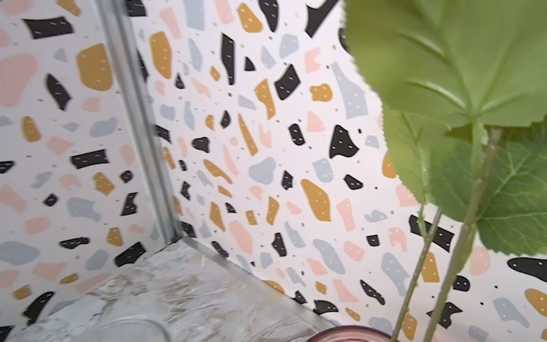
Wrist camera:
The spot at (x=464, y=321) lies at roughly 14.2 in from the camera.
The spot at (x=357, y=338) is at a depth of 9.2 in.
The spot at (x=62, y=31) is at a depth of 23.0 in.
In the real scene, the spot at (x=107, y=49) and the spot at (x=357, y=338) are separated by 22.6 in, point to point.
